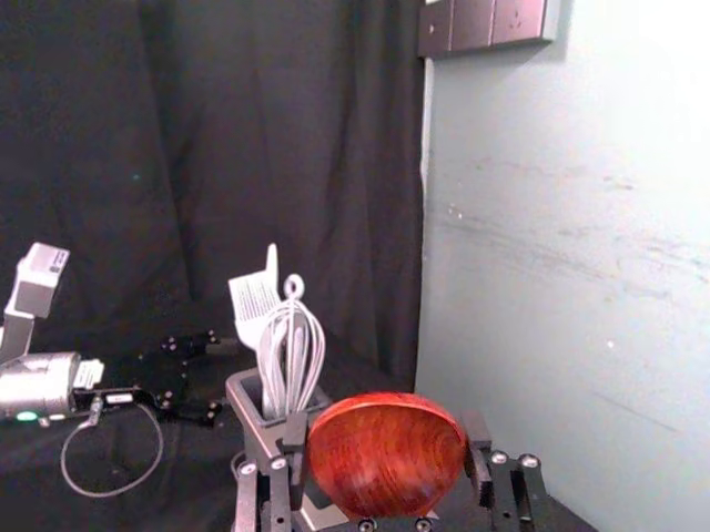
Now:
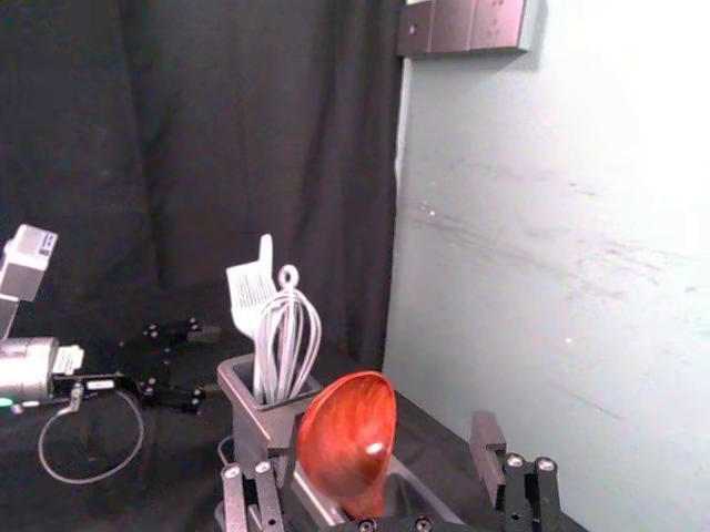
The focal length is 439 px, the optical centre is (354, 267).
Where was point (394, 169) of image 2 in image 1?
[420, 172]
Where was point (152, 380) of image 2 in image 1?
[169, 394]
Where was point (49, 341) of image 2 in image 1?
[70, 356]
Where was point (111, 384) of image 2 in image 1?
[129, 397]
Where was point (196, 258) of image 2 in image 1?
[225, 270]
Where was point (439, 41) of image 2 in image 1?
[460, 38]
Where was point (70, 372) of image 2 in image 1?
[90, 387]
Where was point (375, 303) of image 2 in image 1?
[405, 309]
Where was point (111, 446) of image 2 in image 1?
[135, 458]
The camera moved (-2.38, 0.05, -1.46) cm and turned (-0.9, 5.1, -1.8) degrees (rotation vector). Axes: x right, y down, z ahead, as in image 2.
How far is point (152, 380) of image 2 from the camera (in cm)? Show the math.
In image 1: (169, 394)
Lens distortion: small
Corrected for the turn = (169, 394) rotated by (0.9, -5.1, 1.8) degrees = (118, 385)
Shift in x = 118 - 152 = -34 px
Pixels from centre = 118 - 354 = -236 px
Depth = (focal length · move right - pixels from centre · move ahead) / shift = (439 · (-2.38) - (-236) · (-1.46)) / (-34) = (-1044.82 - 344.56) / (-34) = -1389.38 / (-34) = 40.9 cm
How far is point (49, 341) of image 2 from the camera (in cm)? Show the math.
In image 1: (70, 356)
Lens distortion: small
Corrected for the turn = (70, 356) rotated by (0.9, -5.1, 1.8) degrees = (9, 344)
Shift in x = 9 - 49 = -40 px
Pixels from centre = 9 - 354 = -345 px
Depth = (focal length · move right - pixels from centre · move ahead) / shift = (439 · (-2.38) - (-345) · (-1.46)) / (-40) = (-1044.82 - 503.7) / (-40) = -1548.52 / (-40) = 38.7 cm
